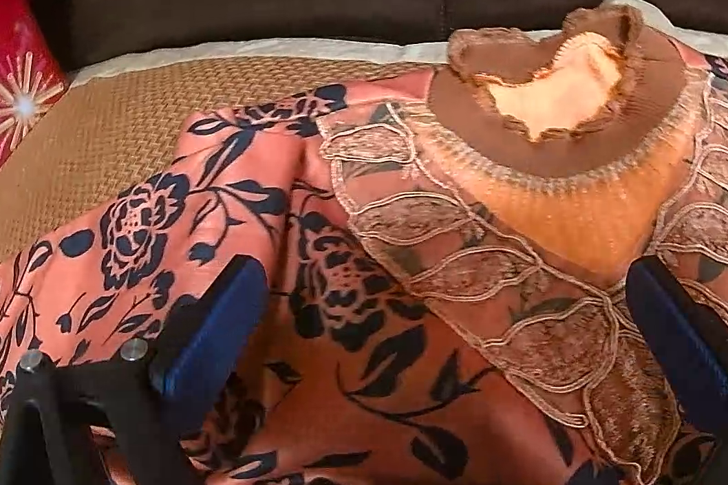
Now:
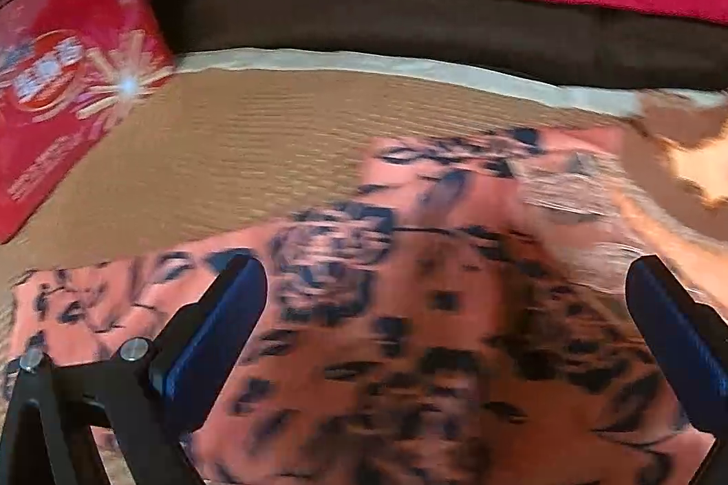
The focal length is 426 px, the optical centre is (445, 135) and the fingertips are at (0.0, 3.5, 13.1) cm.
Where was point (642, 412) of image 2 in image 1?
[399, 374]
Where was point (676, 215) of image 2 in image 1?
[491, 154]
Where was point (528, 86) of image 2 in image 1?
[365, 48]
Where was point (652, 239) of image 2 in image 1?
[461, 183]
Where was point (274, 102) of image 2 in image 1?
[135, 100]
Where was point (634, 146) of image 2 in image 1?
[446, 87]
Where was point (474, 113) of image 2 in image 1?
[305, 80]
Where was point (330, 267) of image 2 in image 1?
[136, 235]
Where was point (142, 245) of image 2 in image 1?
[24, 244]
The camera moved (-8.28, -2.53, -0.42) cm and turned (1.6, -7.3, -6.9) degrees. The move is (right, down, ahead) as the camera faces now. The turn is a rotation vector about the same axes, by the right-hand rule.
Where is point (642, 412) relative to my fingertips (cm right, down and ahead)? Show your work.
In image 1: (399, 374)
Lens distortion: too large to triangulate
Depth ~ 12.5 cm
Right of the camera ~ 7.6 cm
Down from the camera ~ 10.7 cm
Offset = (right, down, depth) - fingertips = (7.6, 10.7, 12.5) - (0.0, 3.5, 13.1) = (7.6, 7.2, -0.6) cm
Between the fingers? no
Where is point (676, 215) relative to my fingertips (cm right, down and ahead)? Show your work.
In image 1: (491, 154)
Lens distortion: too large to triangulate
Depth ~ 21.4 cm
Right of the camera ~ 13.2 cm
Down from the camera ~ 4.6 cm
Offset = (right, down, depth) - fingertips = (13.2, 4.6, 21.4) - (0.0, 3.5, 13.1) = (13.2, 1.1, 8.3) cm
Between the fingers? no
